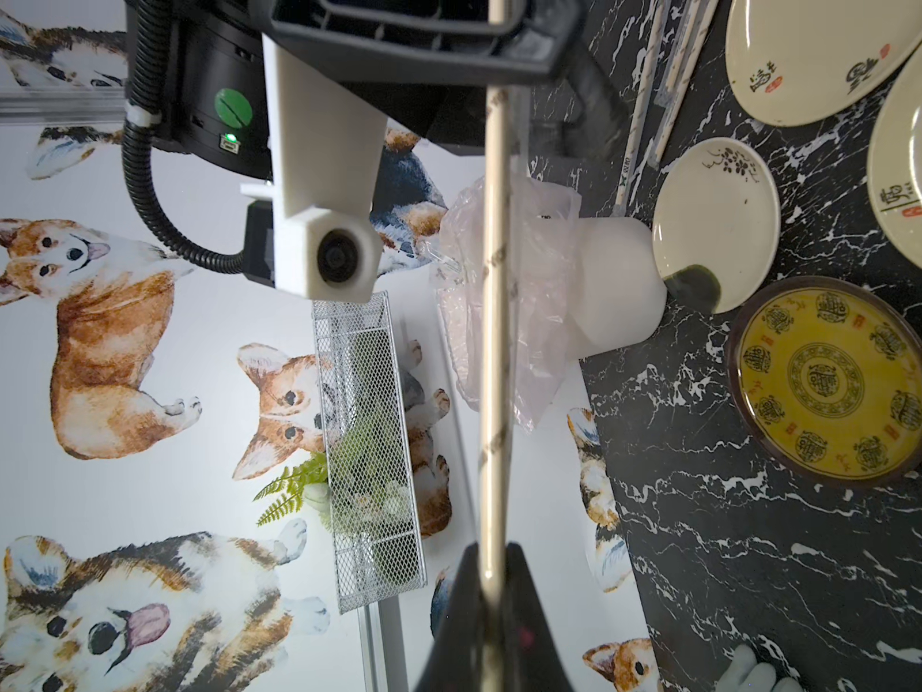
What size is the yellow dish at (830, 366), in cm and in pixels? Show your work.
Real size ≈ 14.2 cm
Edges: (754, 432), (912, 330)
Size in pixels = √((912 − 754)² + (432 − 330)²) = 188 px
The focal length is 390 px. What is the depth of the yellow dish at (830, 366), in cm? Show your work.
Distance from the camera = focal length × real size / size in pixels = 390 × 14.2 / 188 = 29.5 cm
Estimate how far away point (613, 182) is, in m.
0.53
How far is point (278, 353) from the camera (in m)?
0.65
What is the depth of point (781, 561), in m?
0.36
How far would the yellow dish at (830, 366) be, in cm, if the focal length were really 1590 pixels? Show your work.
Distance from the camera = focal length × real size / size in pixels = 1590 × 14.2 / 188 = 120.1 cm
